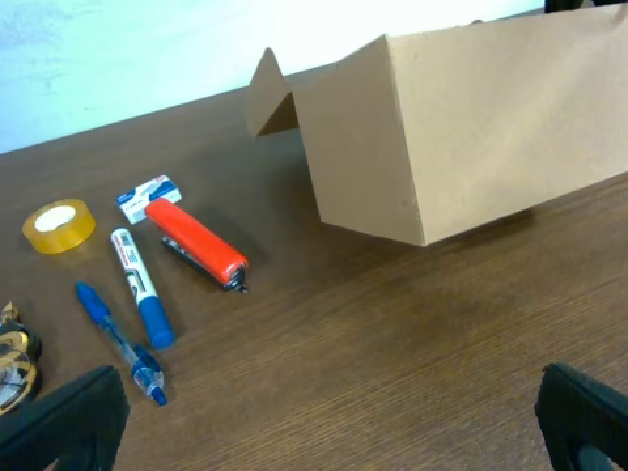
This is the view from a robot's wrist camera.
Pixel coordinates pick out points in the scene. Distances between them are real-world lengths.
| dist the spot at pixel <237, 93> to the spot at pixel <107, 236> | 0.29 m |
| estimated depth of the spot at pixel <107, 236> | 0.39 m |
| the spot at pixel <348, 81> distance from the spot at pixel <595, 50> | 0.14 m |
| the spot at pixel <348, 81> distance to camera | 0.23 m |
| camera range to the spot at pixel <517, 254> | 0.30 m |
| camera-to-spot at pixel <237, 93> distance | 0.59 m |
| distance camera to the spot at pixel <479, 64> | 0.21 m |
